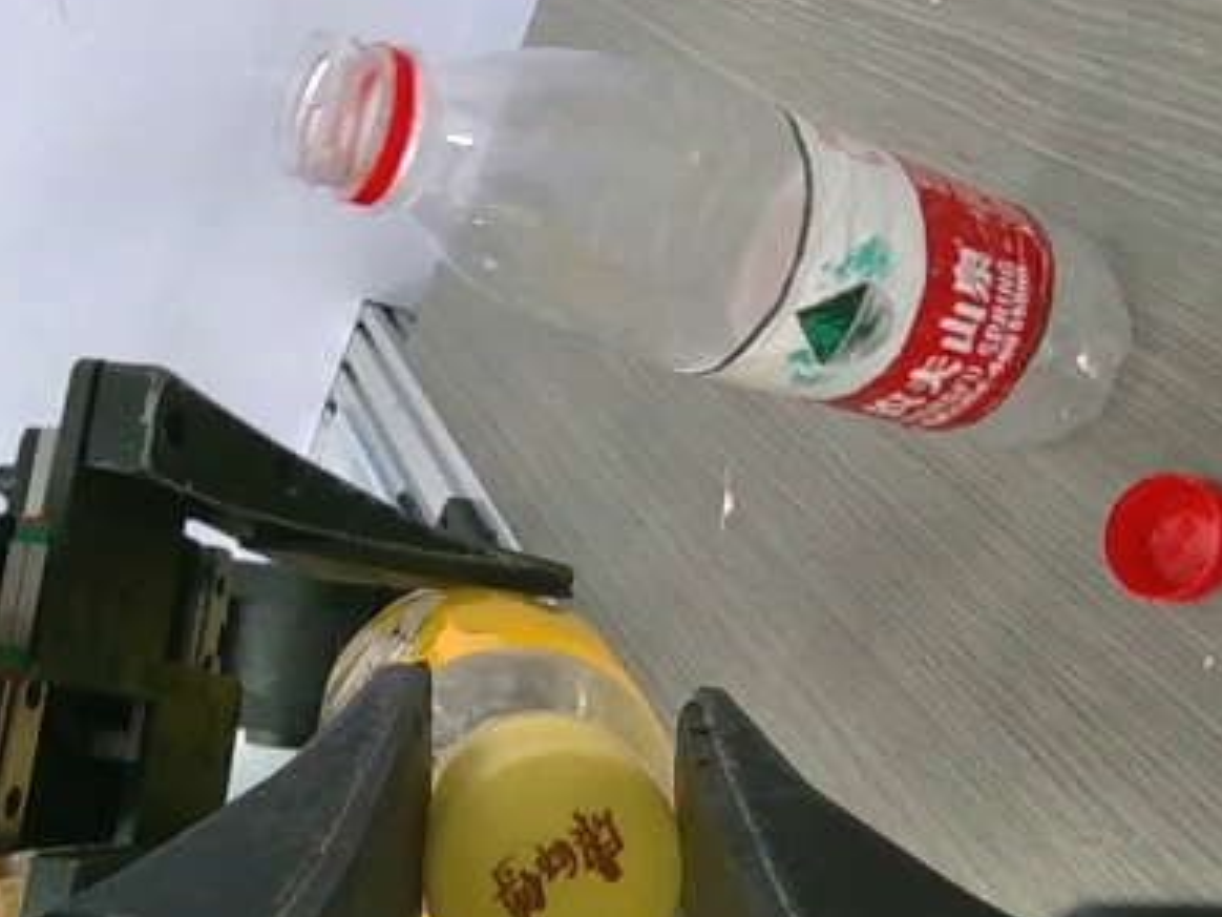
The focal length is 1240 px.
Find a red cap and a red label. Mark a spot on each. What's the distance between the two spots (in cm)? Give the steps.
Red cap: pixel (1179, 524), depth ≈ 31.1 cm
Red label: pixel (990, 269), depth ≈ 29.0 cm
Difference across the image ≈ 8.1 cm
Depth difference = 31.1 - 29.0 = 2.1 cm
Distance = √(difference across the image² + depth difference²) = √(8.1² + 2.1²) = 8.4 cm
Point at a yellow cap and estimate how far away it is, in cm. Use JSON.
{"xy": [549, 830], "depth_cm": 14.0}
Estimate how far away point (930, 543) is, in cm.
38.2
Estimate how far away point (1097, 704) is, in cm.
32.7
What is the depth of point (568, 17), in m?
0.617
